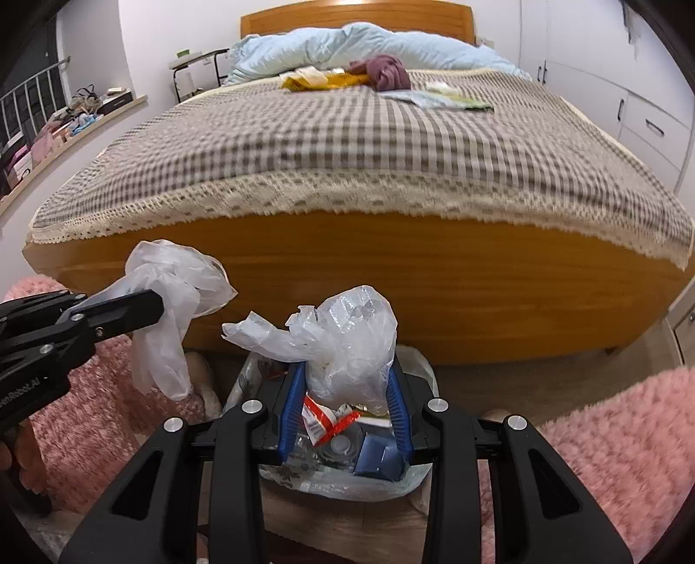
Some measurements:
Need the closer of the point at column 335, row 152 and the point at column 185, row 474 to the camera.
the point at column 185, row 474
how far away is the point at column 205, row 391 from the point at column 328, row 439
about 10.9 inches
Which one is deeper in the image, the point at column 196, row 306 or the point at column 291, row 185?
the point at column 291, row 185
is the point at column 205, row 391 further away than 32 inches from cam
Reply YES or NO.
NO
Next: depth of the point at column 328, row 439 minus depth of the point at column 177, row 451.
about 10.6 inches
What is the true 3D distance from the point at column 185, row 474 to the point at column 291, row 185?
about 8.2 inches
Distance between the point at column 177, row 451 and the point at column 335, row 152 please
about 8.4 inches
